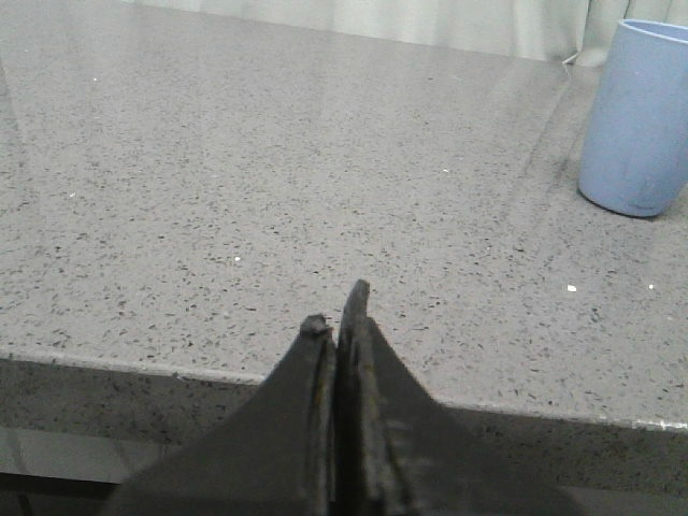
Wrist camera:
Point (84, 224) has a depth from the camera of 25 centimetres.
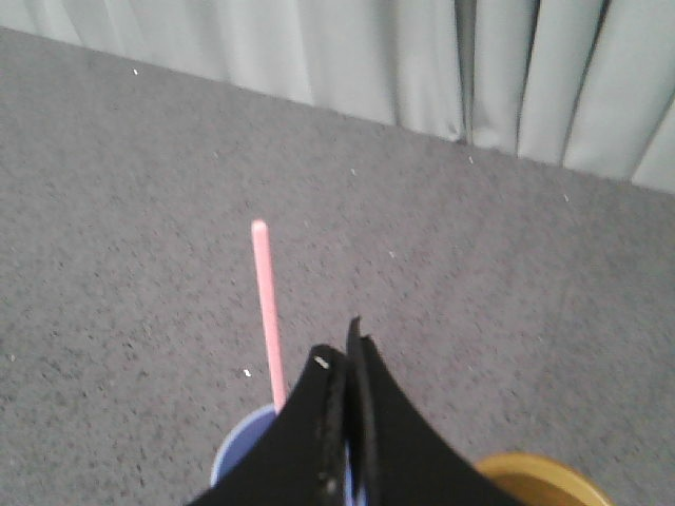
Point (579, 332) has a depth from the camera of 43 centimetres.
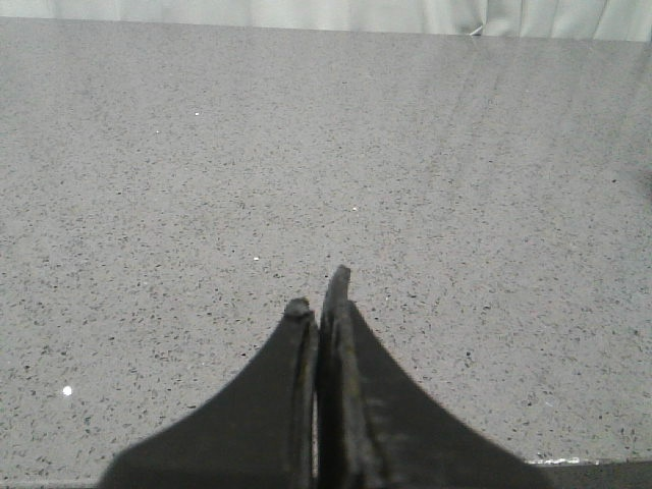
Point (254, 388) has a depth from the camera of 8 centimetres.
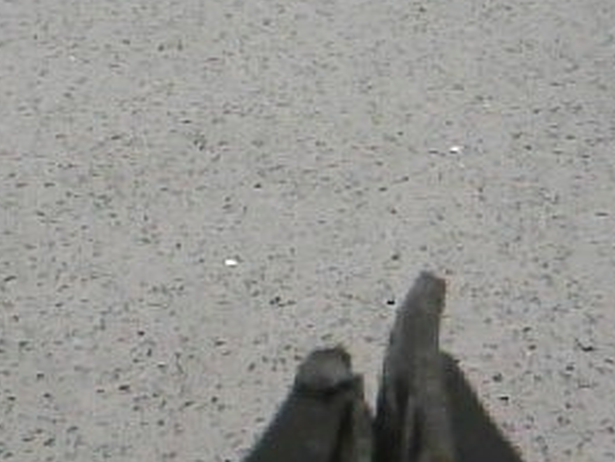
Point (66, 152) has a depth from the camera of 39 centimetres.
